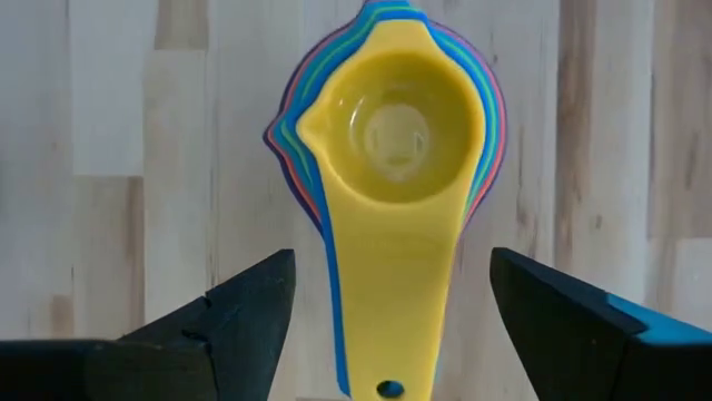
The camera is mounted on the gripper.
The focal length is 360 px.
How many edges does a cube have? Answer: Twelve edges
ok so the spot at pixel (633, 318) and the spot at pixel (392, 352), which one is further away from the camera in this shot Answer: spot at pixel (392, 352)
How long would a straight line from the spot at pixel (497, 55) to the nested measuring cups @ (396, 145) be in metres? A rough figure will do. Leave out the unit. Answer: 0.10
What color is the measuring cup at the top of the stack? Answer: The top measuring cup is yellow.
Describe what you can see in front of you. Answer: A nested stack of colorful plastic measuring cups sits on a light wooden surface made of joined planks. The two dark fingers of my gripper reach in from the lower left and lower right, on either side of the handles.
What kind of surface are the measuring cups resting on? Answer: A wooden surface
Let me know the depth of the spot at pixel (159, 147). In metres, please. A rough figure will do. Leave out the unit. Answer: 0.20
